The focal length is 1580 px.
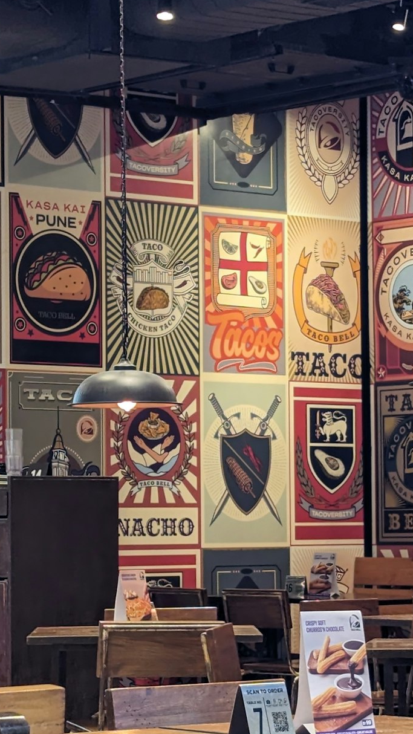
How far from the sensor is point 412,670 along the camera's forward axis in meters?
7.65

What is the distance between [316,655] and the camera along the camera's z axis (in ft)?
12.3

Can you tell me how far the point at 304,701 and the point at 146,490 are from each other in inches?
249

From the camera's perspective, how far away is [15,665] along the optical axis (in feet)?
27.9

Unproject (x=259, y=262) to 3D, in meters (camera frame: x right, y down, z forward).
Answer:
(0.36, -0.72, 10.82)

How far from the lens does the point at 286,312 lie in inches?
431

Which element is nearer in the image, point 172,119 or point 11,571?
point 11,571

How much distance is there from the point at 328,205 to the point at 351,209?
216 mm

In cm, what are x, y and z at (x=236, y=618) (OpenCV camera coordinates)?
(16, 137, 855)

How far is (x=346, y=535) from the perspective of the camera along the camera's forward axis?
11059 millimetres

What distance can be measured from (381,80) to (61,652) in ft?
14.5

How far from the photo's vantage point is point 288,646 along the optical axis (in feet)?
27.3

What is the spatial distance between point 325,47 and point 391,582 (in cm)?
361

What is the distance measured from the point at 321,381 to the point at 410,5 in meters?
2.94

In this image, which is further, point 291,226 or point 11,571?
point 291,226

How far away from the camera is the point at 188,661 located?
533 cm

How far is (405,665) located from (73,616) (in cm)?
217

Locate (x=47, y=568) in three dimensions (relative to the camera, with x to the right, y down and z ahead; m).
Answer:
(-0.89, 1.12, 8.77)

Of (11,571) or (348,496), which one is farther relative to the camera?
(348,496)

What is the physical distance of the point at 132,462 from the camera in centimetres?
1009

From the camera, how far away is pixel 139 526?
10.1m
